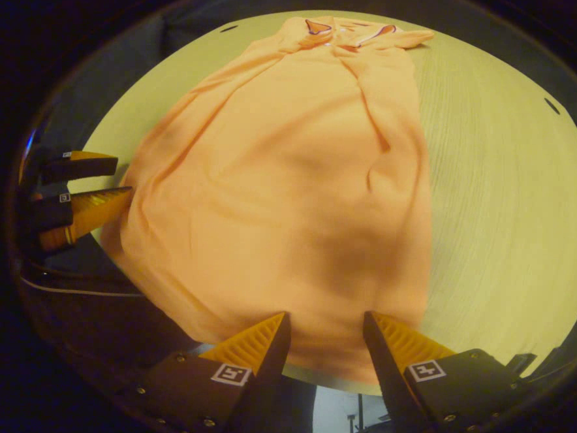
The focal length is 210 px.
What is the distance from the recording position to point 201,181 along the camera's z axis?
0.16 metres

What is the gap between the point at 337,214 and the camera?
0.442 ft

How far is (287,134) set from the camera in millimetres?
153

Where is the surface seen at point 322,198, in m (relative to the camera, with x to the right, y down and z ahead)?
(0.022, -0.014, 0.139)

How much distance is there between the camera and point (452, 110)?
0.416 feet

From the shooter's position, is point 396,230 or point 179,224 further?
point 179,224

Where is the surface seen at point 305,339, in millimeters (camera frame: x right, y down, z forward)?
(9, 101, 127)

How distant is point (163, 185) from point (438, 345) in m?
0.25

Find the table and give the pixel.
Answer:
[512,203]

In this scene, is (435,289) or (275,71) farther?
(275,71)

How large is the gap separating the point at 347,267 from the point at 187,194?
0.14 m

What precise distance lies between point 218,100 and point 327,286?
214 millimetres

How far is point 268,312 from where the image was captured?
0.445 ft

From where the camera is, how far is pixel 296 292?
133mm

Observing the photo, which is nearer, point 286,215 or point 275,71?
point 286,215

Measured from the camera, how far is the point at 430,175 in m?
0.12

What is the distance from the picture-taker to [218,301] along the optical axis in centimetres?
14.3

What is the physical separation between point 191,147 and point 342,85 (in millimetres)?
152
